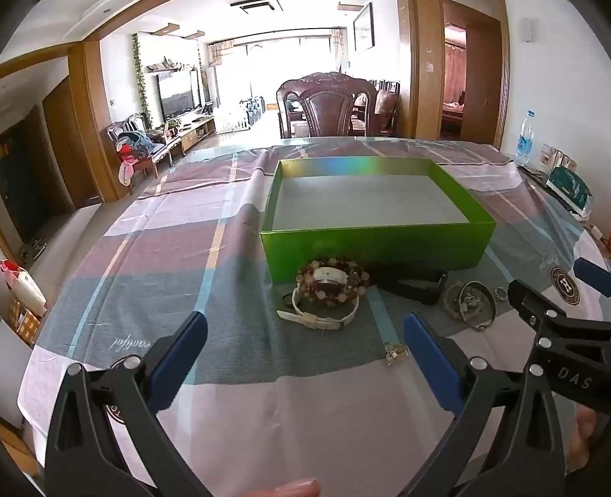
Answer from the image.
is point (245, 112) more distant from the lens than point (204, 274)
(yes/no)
yes

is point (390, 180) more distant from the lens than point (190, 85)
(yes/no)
no

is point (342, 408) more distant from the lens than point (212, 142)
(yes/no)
no

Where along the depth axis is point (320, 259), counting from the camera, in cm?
25.0 centimeters

